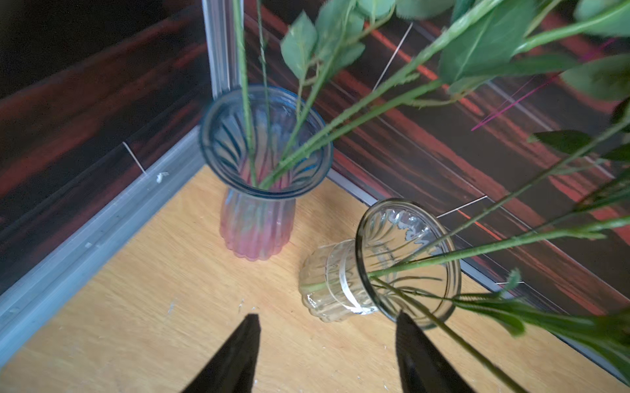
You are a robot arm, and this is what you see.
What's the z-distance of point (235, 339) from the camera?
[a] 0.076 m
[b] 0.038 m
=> a
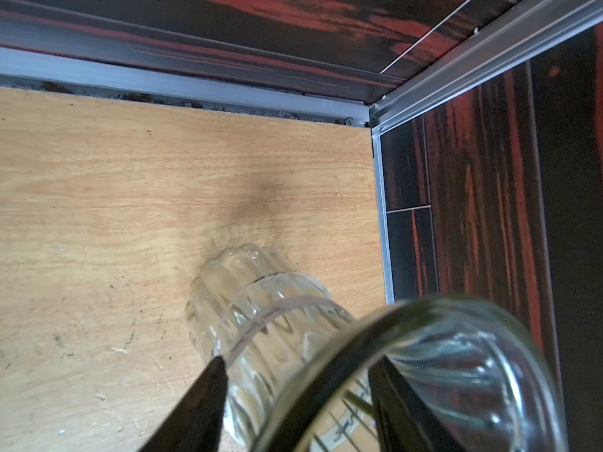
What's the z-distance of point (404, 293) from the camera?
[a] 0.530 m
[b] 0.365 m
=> b
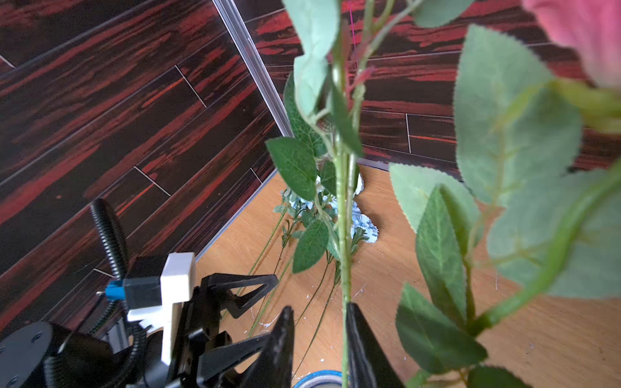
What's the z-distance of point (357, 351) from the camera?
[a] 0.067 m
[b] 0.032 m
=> a
